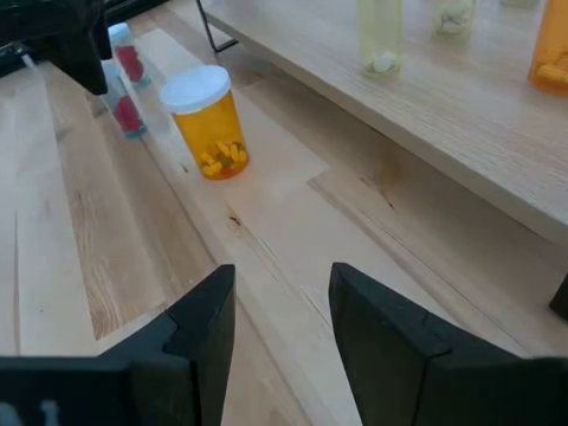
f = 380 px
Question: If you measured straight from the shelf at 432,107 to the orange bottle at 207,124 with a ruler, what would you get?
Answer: They're about 0.131 m apart.

